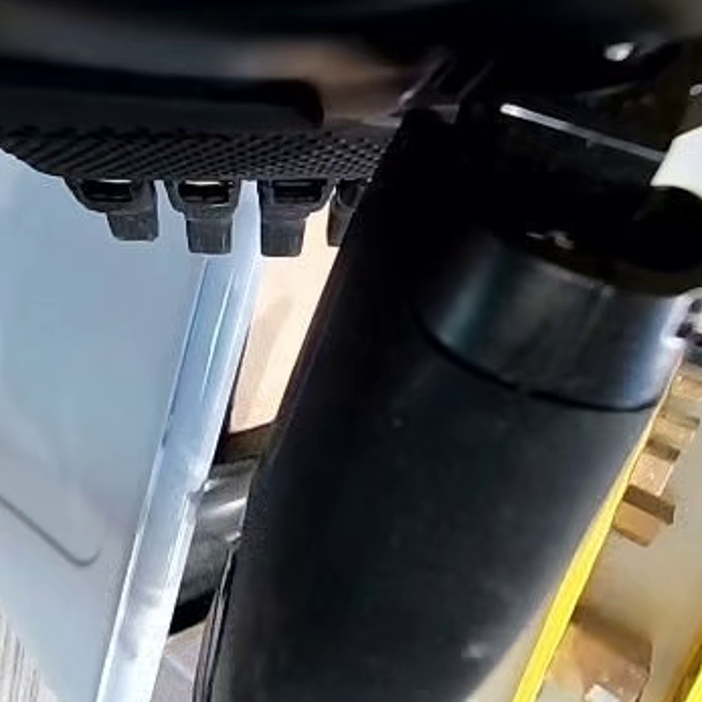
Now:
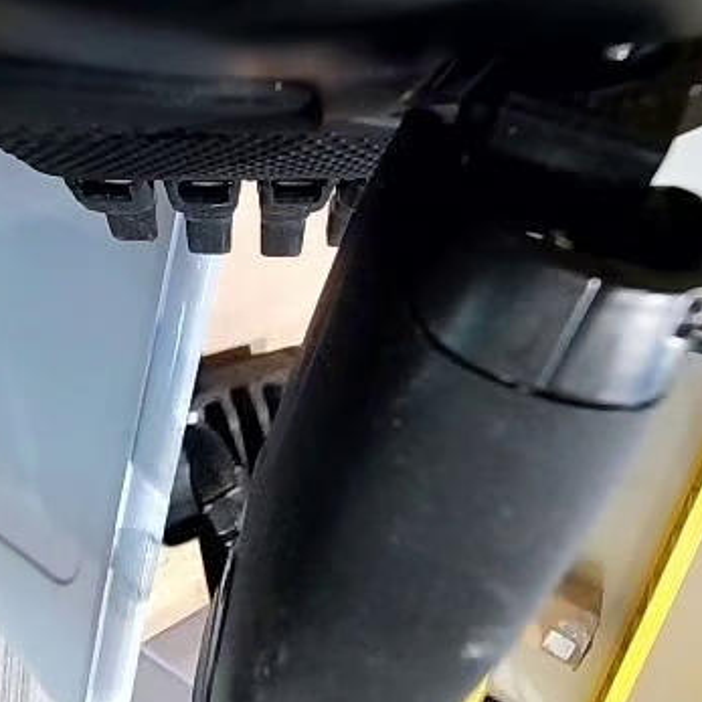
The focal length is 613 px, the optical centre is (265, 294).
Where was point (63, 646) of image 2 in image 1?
[78, 638]
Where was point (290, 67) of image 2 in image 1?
on the gripper
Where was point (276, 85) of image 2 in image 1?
on the gripper
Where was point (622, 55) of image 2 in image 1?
on the gripper
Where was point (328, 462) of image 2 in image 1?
on the gripper
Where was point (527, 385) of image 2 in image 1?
on the gripper
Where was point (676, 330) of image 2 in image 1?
on the gripper
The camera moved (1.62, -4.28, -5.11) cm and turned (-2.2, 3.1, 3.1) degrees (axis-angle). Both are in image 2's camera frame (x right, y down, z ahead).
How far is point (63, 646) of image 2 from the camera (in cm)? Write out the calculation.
In image 1: (78, 638)
Lens distortion: small
With the camera's turn undone = (78, 638) rotated by (2.2, -3.1, -3.1) degrees = (64, 624)
Shift in y = 624 - 646 = -22 px
Pixels from centre = 624 - 294 = 330 px
Depth = (focal length * move down - pixels from centre * move ahead) / shift = (613 * (-4.28) - 330 * (-5.11)) / (-22) = (-2623.64 - (-1686.3)) / (-22) = -937.34 / (-22) = 42.6 cm
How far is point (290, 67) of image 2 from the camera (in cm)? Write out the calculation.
In image 1: it moves with the camera, so can't triangulate
Depth: about 5.8 cm
